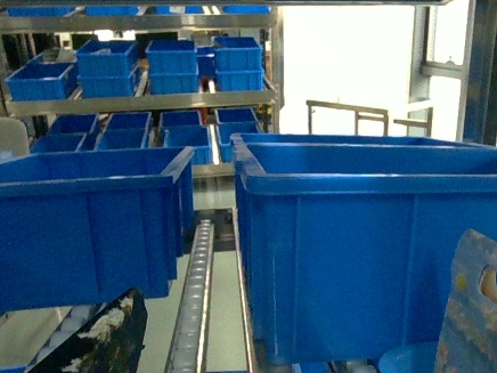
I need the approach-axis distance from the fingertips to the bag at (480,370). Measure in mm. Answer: 112 millimetres
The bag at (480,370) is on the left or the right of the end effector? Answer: right
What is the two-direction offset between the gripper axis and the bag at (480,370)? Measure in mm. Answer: right: 102 millimetres; down: 165 millimetres
